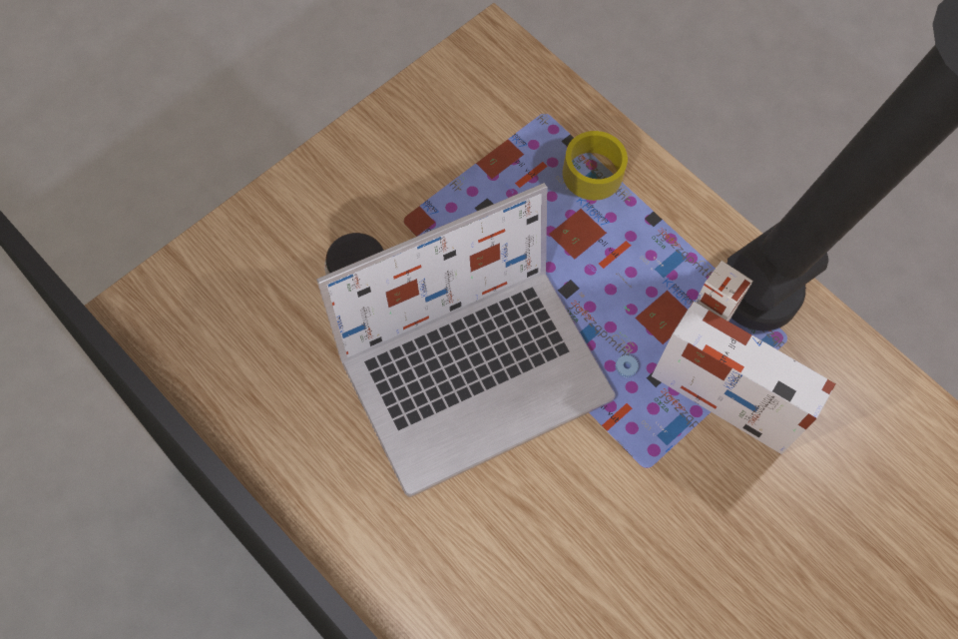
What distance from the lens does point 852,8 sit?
274.2 cm

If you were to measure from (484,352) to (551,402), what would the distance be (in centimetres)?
11.6

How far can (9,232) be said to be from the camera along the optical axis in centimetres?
116.6

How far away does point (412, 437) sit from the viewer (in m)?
1.459

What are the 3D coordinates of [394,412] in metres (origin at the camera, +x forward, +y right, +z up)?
(1.471, -0.114, -0.126)

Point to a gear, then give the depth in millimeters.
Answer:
(624, 370), 1513 millimeters

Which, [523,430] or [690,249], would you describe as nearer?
[523,430]

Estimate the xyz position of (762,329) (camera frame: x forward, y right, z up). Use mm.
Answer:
(1546, 403, -15)

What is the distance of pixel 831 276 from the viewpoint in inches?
95.79

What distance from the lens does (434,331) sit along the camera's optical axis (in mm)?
1521

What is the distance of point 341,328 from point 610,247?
0.426 m

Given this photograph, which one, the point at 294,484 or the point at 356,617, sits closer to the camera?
the point at 356,617

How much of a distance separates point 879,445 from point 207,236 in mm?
994

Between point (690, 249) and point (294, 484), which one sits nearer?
point (294, 484)

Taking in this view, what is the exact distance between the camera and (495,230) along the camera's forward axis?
4.667 feet

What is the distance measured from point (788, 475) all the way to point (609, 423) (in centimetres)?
25.0

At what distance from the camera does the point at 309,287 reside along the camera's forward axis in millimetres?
1558

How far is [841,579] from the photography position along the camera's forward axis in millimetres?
1414
